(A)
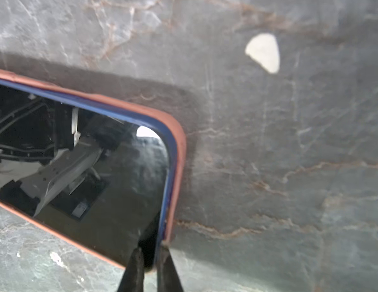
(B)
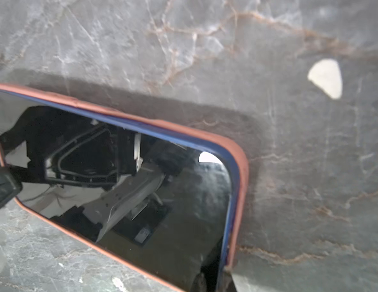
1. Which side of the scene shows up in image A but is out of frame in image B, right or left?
Right
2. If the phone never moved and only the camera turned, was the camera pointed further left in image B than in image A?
Yes
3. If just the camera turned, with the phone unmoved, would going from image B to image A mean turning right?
Yes
